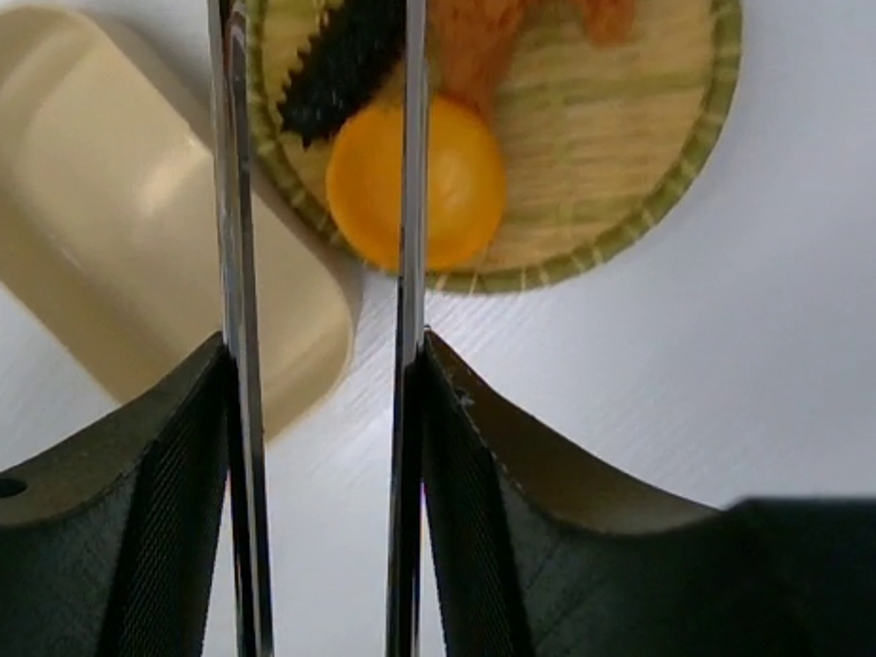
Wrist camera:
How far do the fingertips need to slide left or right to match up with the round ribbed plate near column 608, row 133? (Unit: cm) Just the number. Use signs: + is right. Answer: 10.4
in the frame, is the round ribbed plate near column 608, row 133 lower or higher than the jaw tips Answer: higher
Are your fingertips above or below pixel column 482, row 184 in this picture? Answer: below
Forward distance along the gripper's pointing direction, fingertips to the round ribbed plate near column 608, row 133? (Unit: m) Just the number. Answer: 0.128
